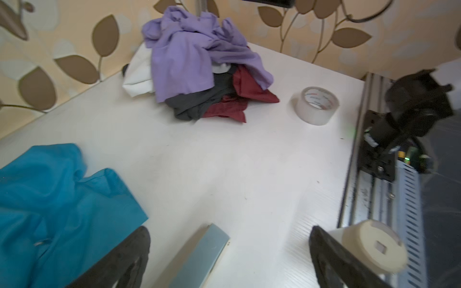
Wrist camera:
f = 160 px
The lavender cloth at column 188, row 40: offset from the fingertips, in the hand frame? I'd say 0.095 meters to the left, 0.121 meters up and 0.385 meters forward.
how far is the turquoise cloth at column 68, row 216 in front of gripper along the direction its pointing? Looks like 0.129 meters.
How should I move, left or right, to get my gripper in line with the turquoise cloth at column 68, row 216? Easy: left.
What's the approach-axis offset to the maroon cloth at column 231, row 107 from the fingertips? The maroon cloth at column 231, row 107 is 0.365 meters ahead.
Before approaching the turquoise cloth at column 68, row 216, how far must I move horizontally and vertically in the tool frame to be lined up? Aligning the claw with the turquoise cloth at column 68, row 216 in the gripper's frame takes 0.267 meters to the left and 0.133 meters down.
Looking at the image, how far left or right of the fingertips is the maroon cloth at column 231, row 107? 0.008 meters to the right.
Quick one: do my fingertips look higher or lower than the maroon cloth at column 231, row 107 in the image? In the image, the fingertips appear lower than the maroon cloth at column 231, row 107.
